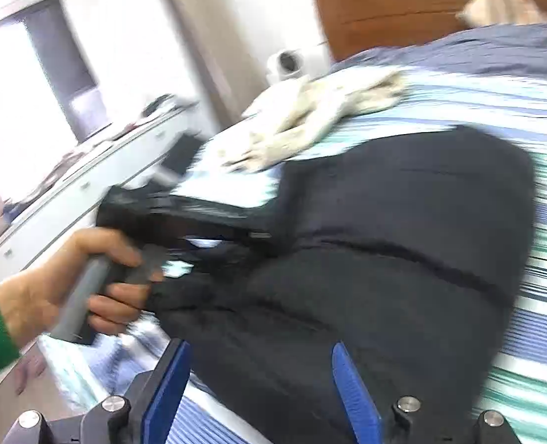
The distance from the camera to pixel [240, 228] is 22 centimeters.
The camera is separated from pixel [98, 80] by 230 centimeters.
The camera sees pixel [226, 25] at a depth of 193 centimeters.
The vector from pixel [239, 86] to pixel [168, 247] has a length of 213 centimeters.
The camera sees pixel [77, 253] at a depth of 19 centimeters.
